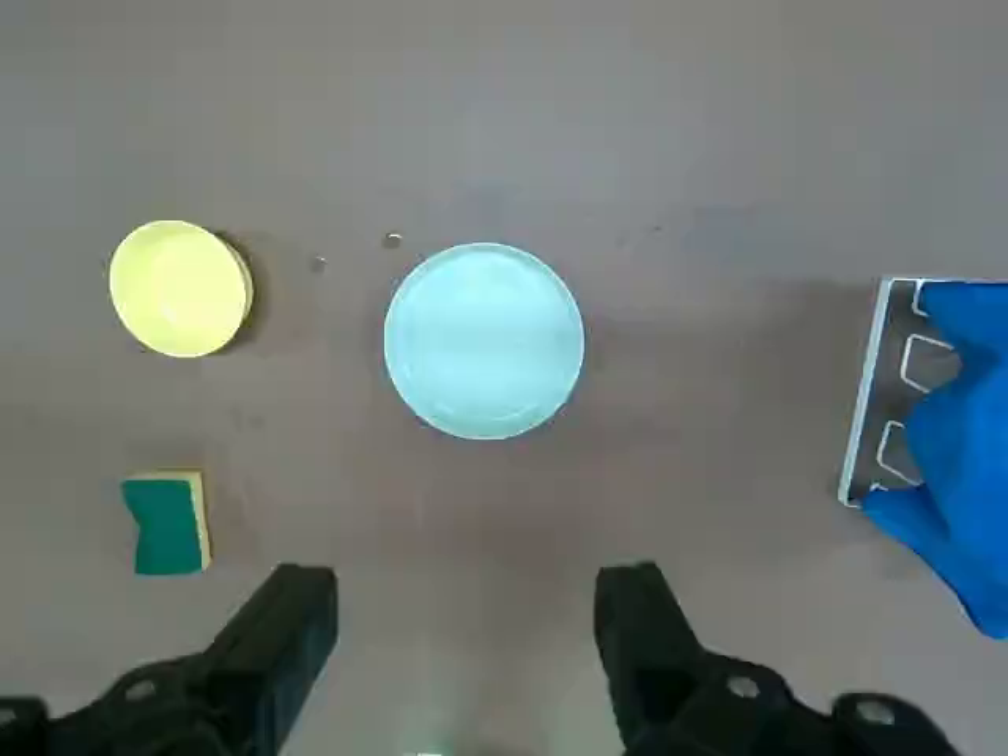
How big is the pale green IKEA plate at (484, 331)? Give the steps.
True size ~ 18.3 cm
Edges: (385, 340), (583, 340)
Apparent size = 583 - 385 = 198 px
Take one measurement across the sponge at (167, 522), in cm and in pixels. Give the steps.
True size ~ 6.4 cm
Edges: (139, 526), (204, 518)
Apparent size = sqrt((204 - 139)**2 + (526 - 518)**2) = 65 px
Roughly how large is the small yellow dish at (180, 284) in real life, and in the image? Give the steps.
True size ~ 11.4 cm
Edges: (147, 344), (208, 232)
Apparent size = sqrt((208 - 147)**2 + (344 - 232)**2) = 128 px
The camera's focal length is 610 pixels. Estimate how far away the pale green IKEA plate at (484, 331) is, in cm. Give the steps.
Depth = focal length * true size / apparent size = 610 * 18.3 / 198 = 56.4 cm
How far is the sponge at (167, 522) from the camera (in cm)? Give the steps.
Depth = focal length * true size / apparent size = 610 * 6.4 / 65 = 60.1 cm
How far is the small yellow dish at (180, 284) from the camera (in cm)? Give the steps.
Depth = focal length * true size / apparent size = 610 * 11.4 / 128 = 54.3 cm
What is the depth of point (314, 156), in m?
0.539
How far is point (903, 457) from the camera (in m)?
0.589
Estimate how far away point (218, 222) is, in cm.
55.5
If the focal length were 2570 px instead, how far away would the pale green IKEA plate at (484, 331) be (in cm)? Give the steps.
Depth = focal length * true size / apparent size = 2570 * 18.3 / 198 = 237.5 cm
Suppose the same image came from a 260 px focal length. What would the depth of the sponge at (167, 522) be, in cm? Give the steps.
Depth = focal length * true size / apparent size = 260 * 6.4 / 65 = 25.6 cm
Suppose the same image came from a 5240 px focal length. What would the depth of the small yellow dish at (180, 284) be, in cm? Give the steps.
Depth = focal length * true size / apparent size = 5240 * 11.4 / 128 = 466.7 cm
